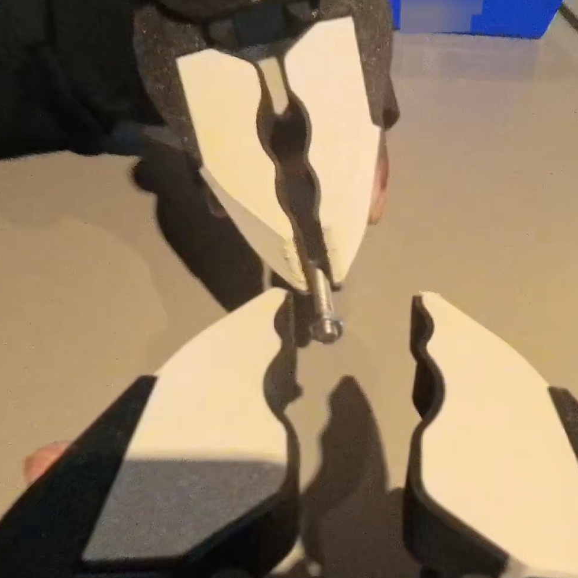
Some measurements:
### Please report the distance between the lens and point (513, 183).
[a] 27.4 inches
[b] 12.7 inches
b

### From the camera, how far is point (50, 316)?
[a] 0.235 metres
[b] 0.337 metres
a

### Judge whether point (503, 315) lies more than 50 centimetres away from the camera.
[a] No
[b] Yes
a

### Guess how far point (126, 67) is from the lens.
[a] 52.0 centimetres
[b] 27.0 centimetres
b

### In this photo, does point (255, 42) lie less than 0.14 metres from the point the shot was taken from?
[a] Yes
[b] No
b

